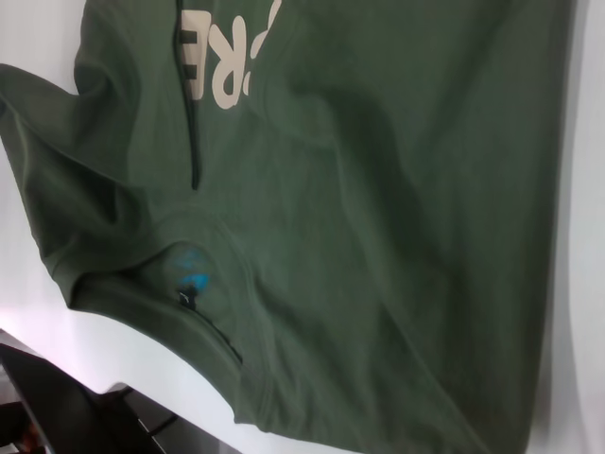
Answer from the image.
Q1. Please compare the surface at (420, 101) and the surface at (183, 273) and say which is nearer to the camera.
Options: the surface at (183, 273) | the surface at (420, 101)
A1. the surface at (420, 101)

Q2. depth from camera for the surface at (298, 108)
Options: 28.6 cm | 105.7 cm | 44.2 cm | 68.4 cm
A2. 28.6 cm

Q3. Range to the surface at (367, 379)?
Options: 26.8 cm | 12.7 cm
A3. 26.8 cm

